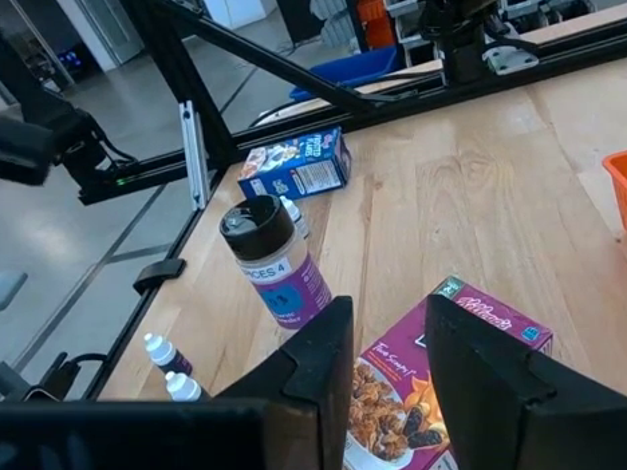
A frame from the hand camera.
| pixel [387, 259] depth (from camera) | 14.5 inches. |
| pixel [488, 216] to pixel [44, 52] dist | 226.4 inches. |
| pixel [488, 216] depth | 14.2 inches. |
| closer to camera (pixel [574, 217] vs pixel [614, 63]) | Pixel [574, 217]. |
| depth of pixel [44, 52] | 190.7 inches. |
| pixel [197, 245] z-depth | 20.2 inches. |
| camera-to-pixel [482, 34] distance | 20.4 inches. |
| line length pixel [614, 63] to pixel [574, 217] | 11.2 inches. |
